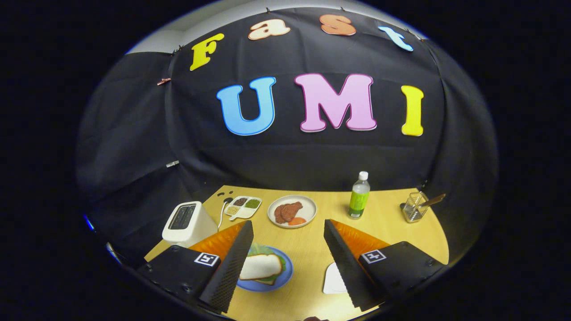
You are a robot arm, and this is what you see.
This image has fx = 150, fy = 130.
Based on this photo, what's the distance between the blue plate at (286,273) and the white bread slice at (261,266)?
7.4 cm
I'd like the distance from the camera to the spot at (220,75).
62.0 cm
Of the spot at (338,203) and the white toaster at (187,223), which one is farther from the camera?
the spot at (338,203)
